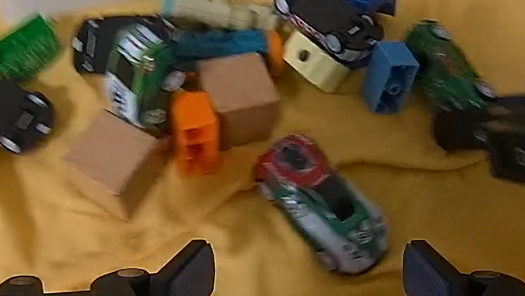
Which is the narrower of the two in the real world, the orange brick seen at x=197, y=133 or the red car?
orange brick
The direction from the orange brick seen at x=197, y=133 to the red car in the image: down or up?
down
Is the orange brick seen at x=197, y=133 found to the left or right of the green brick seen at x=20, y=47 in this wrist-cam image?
right
